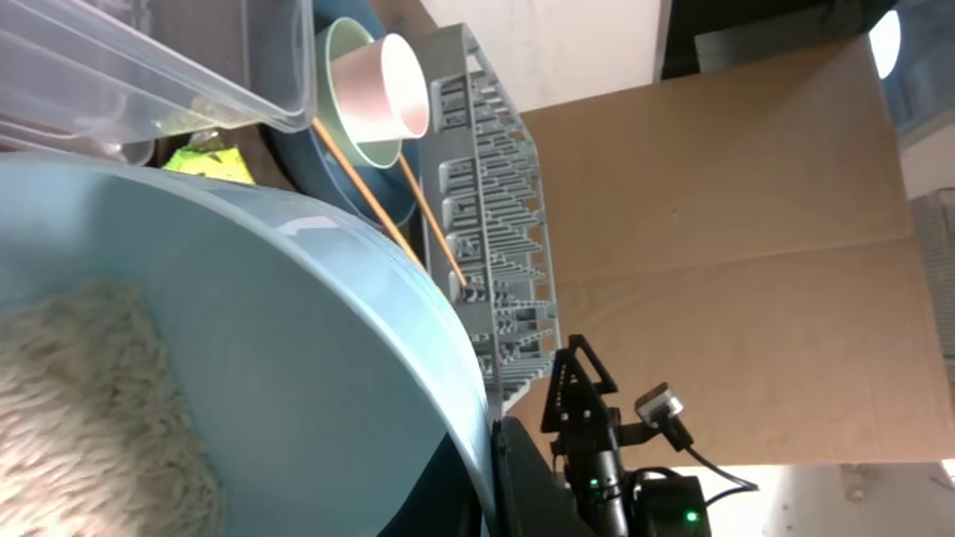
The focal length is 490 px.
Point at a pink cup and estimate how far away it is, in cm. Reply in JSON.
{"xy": [379, 84], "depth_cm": 33.7}
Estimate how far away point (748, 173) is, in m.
1.00
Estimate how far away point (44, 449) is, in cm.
11.5
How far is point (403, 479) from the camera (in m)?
0.13
